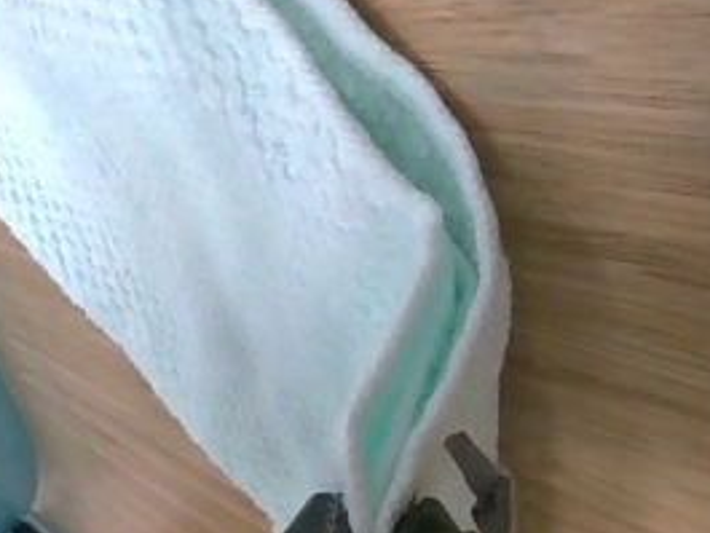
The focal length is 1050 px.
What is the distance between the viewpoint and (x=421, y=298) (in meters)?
0.151

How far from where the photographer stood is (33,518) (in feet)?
1.871

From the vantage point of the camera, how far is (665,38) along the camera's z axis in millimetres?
121

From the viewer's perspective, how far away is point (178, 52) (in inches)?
7.23

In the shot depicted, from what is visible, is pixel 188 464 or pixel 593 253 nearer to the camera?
pixel 593 253

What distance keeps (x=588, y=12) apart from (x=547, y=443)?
0.242 feet

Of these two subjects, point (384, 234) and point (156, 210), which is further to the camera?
point (156, 210)

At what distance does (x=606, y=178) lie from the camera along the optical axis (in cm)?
13.7

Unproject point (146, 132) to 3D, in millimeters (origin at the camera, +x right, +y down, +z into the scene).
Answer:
(-39, -25, 203)

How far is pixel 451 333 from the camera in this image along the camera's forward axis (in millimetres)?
152

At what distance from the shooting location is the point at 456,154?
150 mm

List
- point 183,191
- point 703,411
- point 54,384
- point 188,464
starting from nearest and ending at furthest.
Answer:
1. point 703,411
2. point 183,191
3. point 188,464
4. point 54,384

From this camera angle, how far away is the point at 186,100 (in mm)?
187

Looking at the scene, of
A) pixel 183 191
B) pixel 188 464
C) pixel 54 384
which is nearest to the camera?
pixel 183 191

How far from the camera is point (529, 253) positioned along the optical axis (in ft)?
0.510

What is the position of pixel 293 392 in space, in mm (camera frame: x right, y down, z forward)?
(-12, 24, 201)

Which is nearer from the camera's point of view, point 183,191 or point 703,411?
point 703,411

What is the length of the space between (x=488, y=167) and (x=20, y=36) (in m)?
0.117

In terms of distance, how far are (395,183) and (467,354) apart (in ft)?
0.087

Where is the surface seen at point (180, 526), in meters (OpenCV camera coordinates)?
(-0.060, 0.090, 0.359)

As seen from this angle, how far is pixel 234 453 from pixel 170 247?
5.0 cm

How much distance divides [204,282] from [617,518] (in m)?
0.093

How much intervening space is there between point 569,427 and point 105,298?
123 mm
